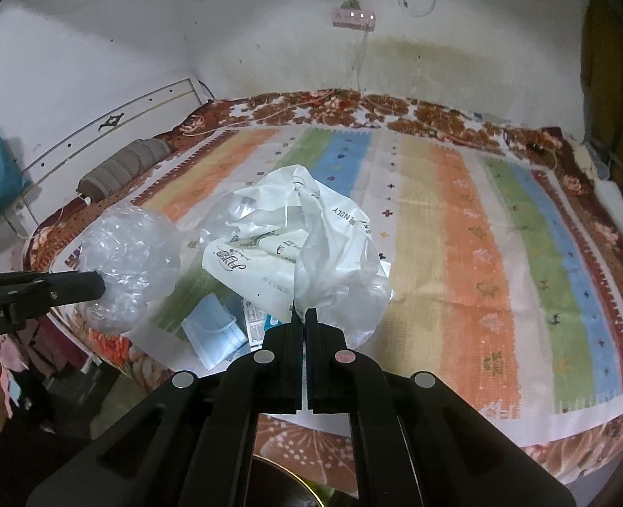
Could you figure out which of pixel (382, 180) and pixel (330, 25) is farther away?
Pixel (330, 25), it's more distant.

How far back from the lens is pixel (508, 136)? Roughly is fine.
Close to 721 mm.

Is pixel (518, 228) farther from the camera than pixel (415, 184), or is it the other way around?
Pixel (415, 184) sits farther back.

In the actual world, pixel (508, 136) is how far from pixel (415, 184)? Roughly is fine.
That's roughly 639 mm.

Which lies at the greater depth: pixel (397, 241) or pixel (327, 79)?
Pixel (327, 79) lies farther out.

